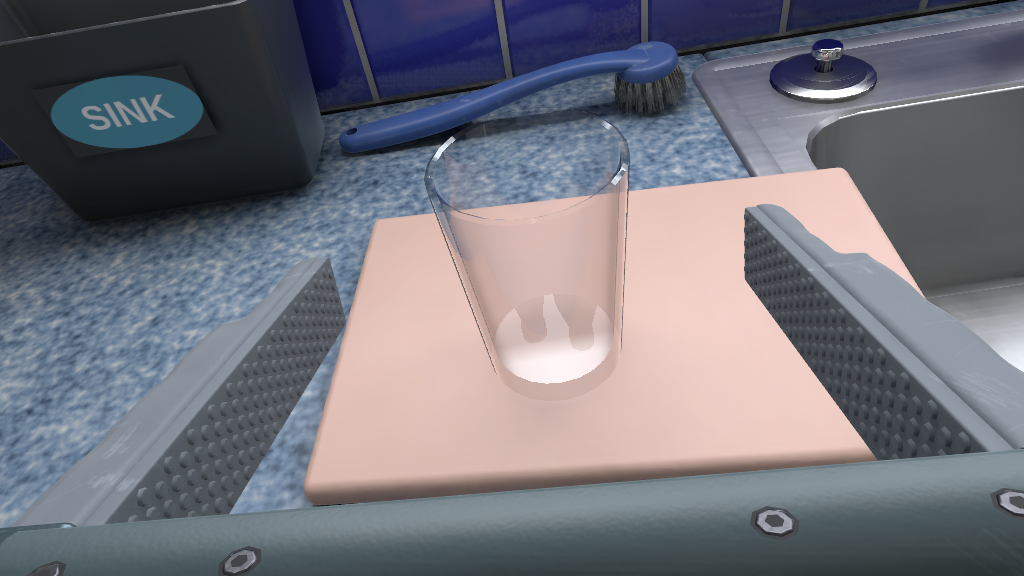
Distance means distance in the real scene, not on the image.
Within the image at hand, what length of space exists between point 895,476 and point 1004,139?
487 millimetres

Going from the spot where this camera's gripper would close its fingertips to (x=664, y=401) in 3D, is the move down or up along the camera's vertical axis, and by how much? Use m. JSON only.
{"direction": "down", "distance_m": 0.053}

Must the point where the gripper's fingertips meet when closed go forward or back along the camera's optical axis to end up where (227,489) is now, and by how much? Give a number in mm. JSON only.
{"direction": "back", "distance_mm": 72}

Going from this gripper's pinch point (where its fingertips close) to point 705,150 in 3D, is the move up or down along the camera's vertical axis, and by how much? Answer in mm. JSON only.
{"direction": "up", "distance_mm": 81}

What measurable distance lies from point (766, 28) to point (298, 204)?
376 millimetres

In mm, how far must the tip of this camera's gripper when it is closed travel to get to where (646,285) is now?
123

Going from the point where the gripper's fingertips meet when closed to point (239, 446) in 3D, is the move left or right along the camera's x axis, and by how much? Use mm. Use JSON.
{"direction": "left", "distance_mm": 66}

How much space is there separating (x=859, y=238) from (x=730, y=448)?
0.14 metres

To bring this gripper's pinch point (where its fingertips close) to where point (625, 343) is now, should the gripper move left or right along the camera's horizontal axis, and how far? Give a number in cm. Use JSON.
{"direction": "right", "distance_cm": 4.3}

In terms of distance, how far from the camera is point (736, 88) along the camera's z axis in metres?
0.46

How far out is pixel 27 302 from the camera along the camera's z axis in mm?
402

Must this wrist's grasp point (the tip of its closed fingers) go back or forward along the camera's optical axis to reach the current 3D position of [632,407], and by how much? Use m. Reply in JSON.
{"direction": "forward", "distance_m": 0.060}

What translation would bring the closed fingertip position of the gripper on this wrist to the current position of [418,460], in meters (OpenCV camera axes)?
(-0.045, 0.076, 0.057)

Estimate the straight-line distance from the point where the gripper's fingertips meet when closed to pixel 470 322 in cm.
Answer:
11.4

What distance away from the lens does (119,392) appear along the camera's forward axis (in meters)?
0.34

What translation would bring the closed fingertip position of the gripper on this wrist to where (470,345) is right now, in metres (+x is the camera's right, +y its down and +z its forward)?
(-0.027, 0.033, 0.098)

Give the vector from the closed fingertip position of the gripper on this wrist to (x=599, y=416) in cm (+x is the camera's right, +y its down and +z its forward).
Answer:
(2.8, 5.9, 5.9)

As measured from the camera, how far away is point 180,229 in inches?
17.20

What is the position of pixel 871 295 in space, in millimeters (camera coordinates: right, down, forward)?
(73, 2, 133)

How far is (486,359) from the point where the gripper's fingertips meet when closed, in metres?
0.10
